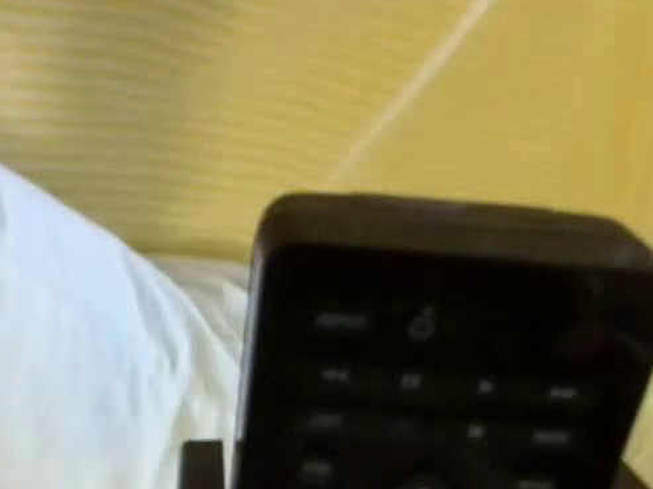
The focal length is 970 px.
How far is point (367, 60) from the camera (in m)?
0.42
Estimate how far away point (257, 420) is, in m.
0.13
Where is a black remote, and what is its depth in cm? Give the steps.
Position in the image: (456, 321)
Opposite edges: (239, 430), (616, 466)
Apparent size = sqrt((616 - 239)**2 + (466 - 430)**2) = 379 px
True size ~ 5.3 cm
Depth = focal length * true size / apparent size = 970 * 5.3 / 379 = 13.6 cm
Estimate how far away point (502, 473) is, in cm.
13.7
